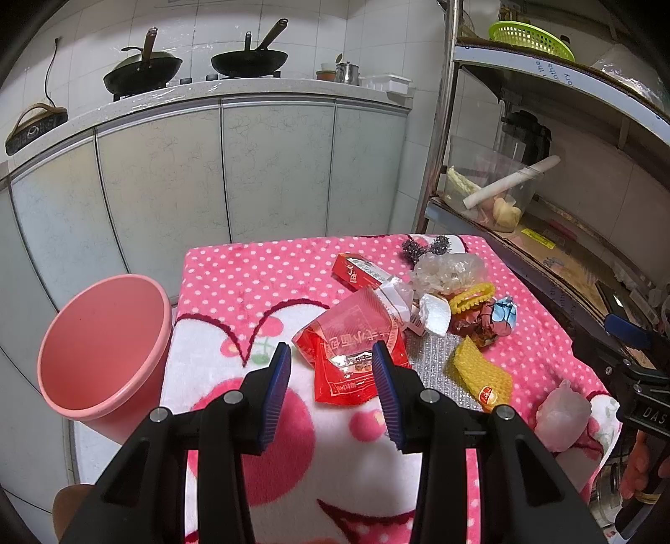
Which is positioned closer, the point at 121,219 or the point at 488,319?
the point at 488,319

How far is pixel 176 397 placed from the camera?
0.568 feet

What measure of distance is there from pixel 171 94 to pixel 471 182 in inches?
31.54

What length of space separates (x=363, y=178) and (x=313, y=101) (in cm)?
39.7

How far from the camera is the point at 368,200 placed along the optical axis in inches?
43.16

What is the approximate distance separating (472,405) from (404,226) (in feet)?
3.587

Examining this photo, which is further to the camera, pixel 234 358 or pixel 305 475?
pixel 234 358

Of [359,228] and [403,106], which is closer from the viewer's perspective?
[403,106]

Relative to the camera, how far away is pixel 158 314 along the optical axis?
0.287 metres

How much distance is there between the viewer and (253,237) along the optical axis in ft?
2.938

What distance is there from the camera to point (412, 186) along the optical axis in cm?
106.5

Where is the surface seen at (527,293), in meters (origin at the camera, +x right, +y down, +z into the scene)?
(0.311, 0.016, 0.325)

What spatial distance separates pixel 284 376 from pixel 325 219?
971 mm

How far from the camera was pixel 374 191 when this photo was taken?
1.078 metres

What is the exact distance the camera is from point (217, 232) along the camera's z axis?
31.64 inches

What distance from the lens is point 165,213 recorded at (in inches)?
25.93

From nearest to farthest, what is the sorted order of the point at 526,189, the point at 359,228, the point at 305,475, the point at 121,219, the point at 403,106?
the point at 305,475 → the point at 526,189 → the point at 121,219 → the point at 403,106 → the point at 359,228

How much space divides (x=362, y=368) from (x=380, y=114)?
3.282 ft

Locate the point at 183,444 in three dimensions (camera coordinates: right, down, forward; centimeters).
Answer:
(-4.9, 5.3, 6.2)

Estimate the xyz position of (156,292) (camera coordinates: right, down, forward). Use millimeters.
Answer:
(-221, 11, 270)

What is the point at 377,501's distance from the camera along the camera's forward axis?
0.131 metres

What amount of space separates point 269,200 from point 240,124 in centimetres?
29.0

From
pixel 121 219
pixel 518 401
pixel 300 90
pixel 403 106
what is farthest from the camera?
pixel 403 106
